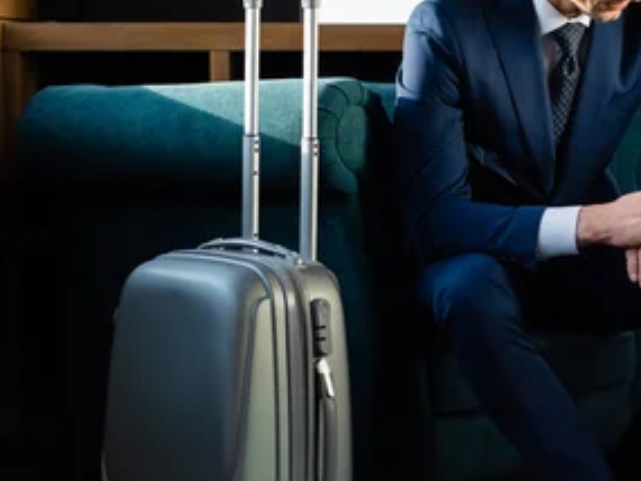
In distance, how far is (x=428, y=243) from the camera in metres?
2.50

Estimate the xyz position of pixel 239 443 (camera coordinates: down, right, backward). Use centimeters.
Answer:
(24, -10, -210)

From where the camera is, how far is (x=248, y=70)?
238cm

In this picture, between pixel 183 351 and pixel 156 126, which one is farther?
pixel 156 126

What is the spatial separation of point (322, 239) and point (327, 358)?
15.1 inches

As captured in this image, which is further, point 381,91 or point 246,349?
point 381,91

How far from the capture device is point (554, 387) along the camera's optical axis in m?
2.32

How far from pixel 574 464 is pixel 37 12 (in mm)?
2094

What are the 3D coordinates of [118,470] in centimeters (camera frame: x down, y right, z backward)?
(30, -26, -228)

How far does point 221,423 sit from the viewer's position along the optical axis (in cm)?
211

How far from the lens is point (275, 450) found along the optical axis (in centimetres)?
212

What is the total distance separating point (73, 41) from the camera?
3.36 m

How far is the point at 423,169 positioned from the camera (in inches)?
98.6

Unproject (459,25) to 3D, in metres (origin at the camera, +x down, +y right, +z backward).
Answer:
(-0.32, 0.21, -2.55)

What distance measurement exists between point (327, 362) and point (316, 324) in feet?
0.18

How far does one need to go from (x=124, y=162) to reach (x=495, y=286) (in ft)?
2.01

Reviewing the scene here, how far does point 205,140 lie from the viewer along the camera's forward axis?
2.55 m

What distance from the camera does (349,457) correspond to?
2.23 meters

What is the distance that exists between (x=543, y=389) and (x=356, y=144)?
1.48 ft

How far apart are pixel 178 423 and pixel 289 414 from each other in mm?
141
